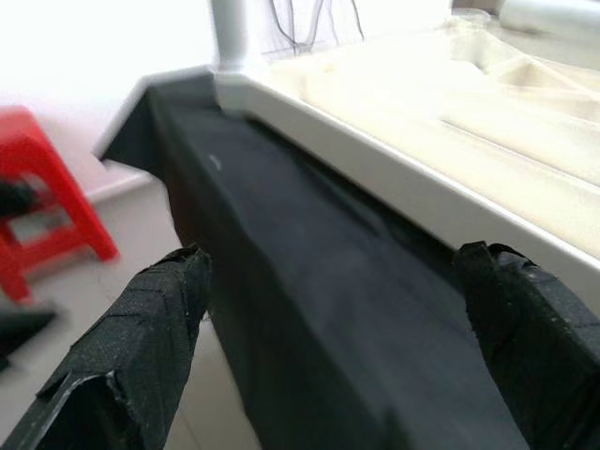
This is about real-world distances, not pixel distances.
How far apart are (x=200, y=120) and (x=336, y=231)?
0.21 metres

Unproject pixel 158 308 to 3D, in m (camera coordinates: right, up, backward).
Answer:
(-0.027, -0.017, -0.072)

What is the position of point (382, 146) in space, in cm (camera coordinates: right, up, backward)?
(5.0, 4.7, -23.4)

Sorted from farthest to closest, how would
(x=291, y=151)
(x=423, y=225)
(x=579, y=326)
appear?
(x=291, y=151) > (x=423, y=225) > (x=579, y=326)

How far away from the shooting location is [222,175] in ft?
0.90

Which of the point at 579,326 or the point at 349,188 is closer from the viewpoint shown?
the point at 579,326

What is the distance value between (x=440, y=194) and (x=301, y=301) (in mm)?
94

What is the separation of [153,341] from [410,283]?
0.459ft

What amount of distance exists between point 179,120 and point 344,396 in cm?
30.1

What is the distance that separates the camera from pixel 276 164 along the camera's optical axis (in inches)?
11.26

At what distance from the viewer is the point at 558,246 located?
15.3 cm

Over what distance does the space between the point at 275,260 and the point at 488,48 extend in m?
0.34

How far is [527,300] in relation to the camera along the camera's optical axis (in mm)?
74

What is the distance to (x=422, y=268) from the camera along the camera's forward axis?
0.629 ft

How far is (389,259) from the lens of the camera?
198 mm

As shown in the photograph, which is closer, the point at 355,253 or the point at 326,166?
the point at 355,253

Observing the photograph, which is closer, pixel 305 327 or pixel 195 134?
pixel 305 327

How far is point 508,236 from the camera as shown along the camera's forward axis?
0.560 ft

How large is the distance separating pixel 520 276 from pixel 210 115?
13.46 inches

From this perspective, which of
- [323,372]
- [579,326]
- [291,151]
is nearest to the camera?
[579,326]

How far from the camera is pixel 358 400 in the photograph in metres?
0.14

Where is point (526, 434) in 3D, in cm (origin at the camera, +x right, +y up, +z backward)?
(4.5, -4.3, -7.6)

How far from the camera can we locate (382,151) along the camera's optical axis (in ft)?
0.77
